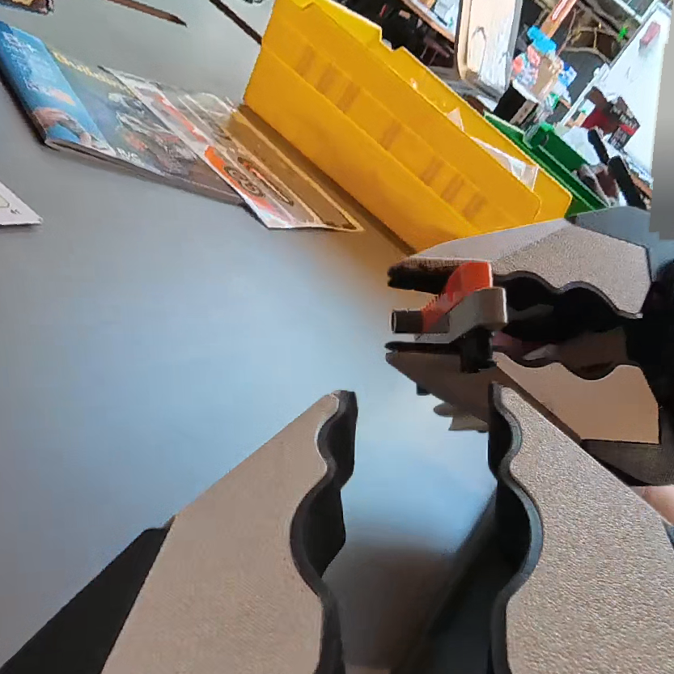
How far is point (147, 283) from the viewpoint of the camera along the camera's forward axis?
1.062 ft

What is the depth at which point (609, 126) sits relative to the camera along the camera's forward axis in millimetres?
2189

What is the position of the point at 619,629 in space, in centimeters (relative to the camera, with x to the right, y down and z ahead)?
(3.4, 3.5, 6.9)

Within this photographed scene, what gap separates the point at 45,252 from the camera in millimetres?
301

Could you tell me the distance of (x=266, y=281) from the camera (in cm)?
39.4

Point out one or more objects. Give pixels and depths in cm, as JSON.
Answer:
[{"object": "held assembly", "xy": [461, 297], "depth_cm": 15.6}, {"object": "yellow bin", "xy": [389, 116], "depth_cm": 58.0}, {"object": "dark grey table", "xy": [28, 393], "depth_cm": 23.2}]

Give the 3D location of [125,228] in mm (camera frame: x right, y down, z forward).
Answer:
(-100, -49, 353)

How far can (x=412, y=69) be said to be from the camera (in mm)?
762

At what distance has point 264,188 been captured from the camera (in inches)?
19.56

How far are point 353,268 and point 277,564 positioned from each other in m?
0.409

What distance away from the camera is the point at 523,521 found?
3.59 inches

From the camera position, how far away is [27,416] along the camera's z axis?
224 mm
